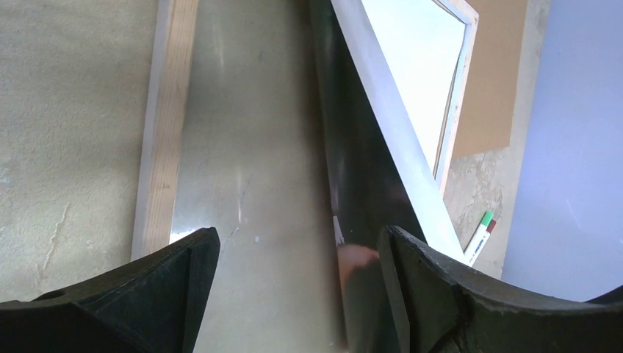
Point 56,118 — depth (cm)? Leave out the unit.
15.7
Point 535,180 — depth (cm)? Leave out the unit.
65.8
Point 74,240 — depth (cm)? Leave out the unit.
17.1
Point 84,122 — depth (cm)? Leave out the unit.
16.5
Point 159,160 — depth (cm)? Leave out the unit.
18.8
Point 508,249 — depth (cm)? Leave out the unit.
70.3
